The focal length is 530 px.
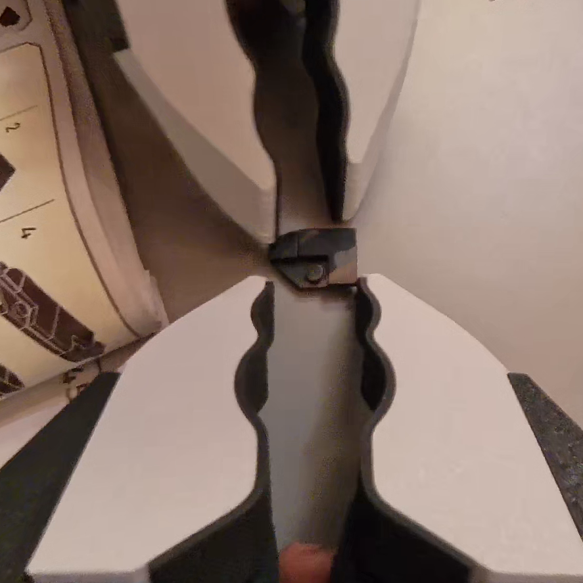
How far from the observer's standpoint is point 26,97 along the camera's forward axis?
155mm

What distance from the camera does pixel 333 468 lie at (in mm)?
136

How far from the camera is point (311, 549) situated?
0.111 m

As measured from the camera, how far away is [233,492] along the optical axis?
72 millimetres

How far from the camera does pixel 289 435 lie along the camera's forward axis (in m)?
0.140

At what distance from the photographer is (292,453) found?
0.138m

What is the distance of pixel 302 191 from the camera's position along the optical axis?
15.5cm

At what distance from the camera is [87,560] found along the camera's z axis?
6.4 centimetres

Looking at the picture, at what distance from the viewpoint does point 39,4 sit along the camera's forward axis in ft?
0.571
